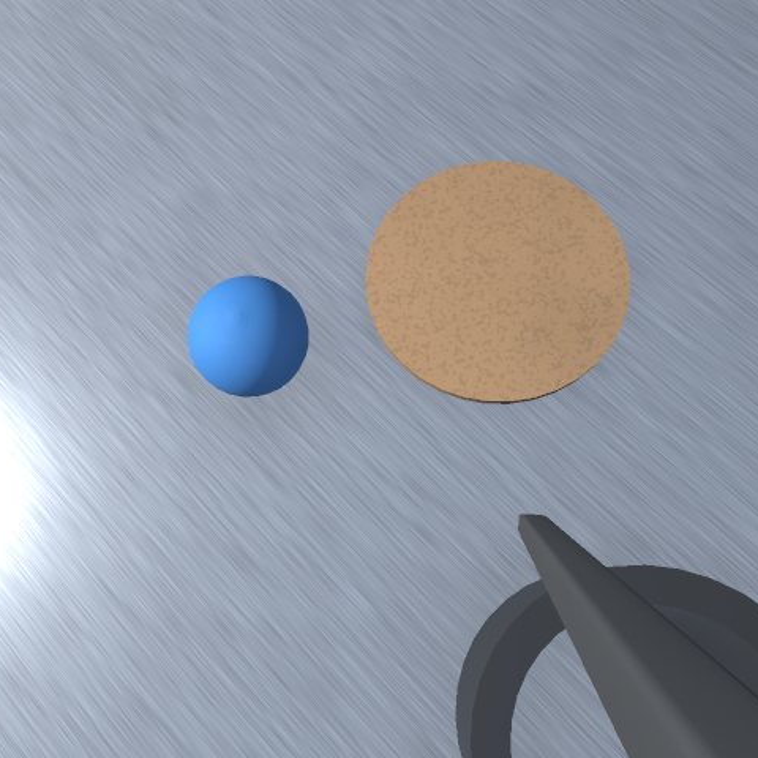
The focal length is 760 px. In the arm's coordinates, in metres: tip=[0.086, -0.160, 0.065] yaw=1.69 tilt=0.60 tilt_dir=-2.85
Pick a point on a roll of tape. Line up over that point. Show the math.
Roll of tape: at (706, 621)
Spot straight below the gripper: (309, 551)
Error right in the image ≈ 0.114 m
Error up in the image ≈ -0.023 m
Image right, in the arm's axes = (cos(yaw), sin(yaw)) = (cos(1.69), sin(1.69)) = (-0.119, 0.993)
Image up, in the arm's axes = (-sin(yaw), cos(yaw)) = (-0.993, -0.119)
Move = error right × image right + error up × image up = 0.114 × (-0.119, 0.993) + (-0.023) × (-0.993, -0.119) = (0.009, 0.116) m
New position = tip + move = (0.086, -0.160) + (0.009, 0.116) = (0.095, -0.044) m
Distance to move = √(0.009² + 0.116²) = 0.116 m
Lined up before the move (within 0.02 m)? 0.116 ≥ 0.02, so no
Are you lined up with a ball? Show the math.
Ball: at (248, 337)
Spot straight below the gripper: (309, 551)
Error right in the image ≈ -0.014 m
Error up in the image ≈ 0.066 m
Image right, in the arm's axes = (cos(yaw), sin(yaw)) = (cos(1.69), sin(1.69)) = (-0.119, 0.993)
Image up, in the arm's axes = (-sin(yaw), cos(yaw)) = (-0.993, -0.119)
Move = error right × image right + error up × image up = -0.014 × (-0.119, 0.993) + 0.066 × (-0.993, -0.119) = (-0.064, -0.022) m
New position = tip + move = (0.086, -0.160) + (-0.064, -0.022) = (0.022, -0.182) m
Distance to move = √((-0.064)² + (-0.022)²) = 0.068 m
Lined up (within 0.02 m)? 0.068 ≥ 0.02, so no
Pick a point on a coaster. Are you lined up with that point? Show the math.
Coaster: at (498, 281)
Spot straight below the gripper: (309, 551)
Error right in the image ≈ 0.073 m
Error up in the image ≈ 0.096 m
Image right, in the arm's axes = (cos(yaw), sin(yaw)) = (cos(1.69), sin(1.69)) = (-0.119, 0.993)
Image up, in the arm's axes = (-sin(yaw), cos(yaw)) = (-0.993, -0.119)
Move = error right × image right + error up × image up = 0.073 × (-0.119, 0.993) + 0.096 × (-0.993, -0.119) = (-0.104, 0.061) m
New position = tip + move = (0.086, -0.160) + (-0.104, 0.061) = (-0.018, -0.099) m
Distance to move = √((-0.104)² + 0.061²) = 0.121 m
Lined up (within 0.02 m)? 0.121 ≥ 0.02, so no
